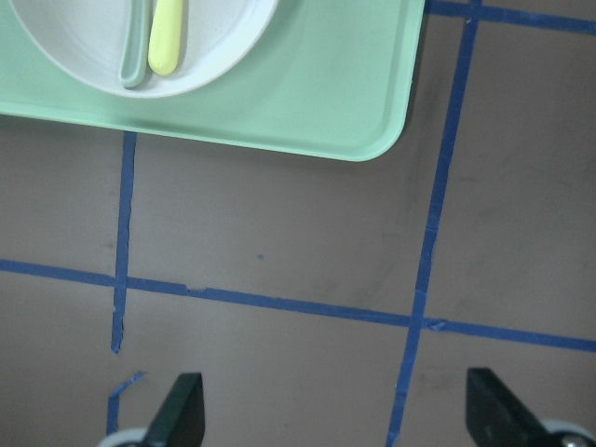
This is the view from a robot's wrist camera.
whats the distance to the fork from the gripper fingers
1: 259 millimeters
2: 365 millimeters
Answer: 1
